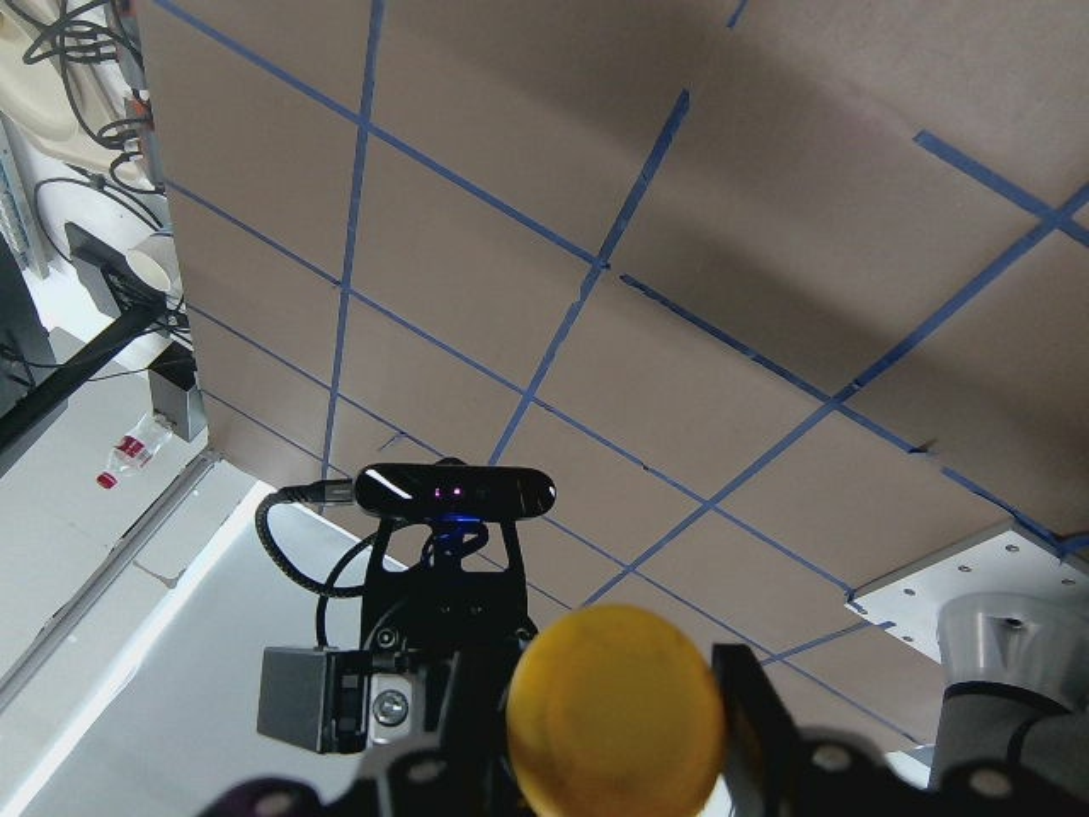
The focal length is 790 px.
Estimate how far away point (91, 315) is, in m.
1.43
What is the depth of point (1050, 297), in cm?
53.5
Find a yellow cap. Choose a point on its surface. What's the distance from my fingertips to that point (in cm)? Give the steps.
Where the fingertips would meet: at (606, 693), depth ≈ 16.0 cm
Yellow cap: at (615, 705), depth ≈ 13.0 cm
Ahead = object depth - fingertip depth = 13.0 - 16.0 = -3.0 cm
Right of the fingertips ≈ -0.1 cm
Down from the fingertips ≈ -0.9 cm
Straight-line distance = √(ahead² + right² + down²) = √((-3.0)² + (-0.1)² + (-0.9)²) = 3.1 cm
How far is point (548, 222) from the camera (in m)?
0.69
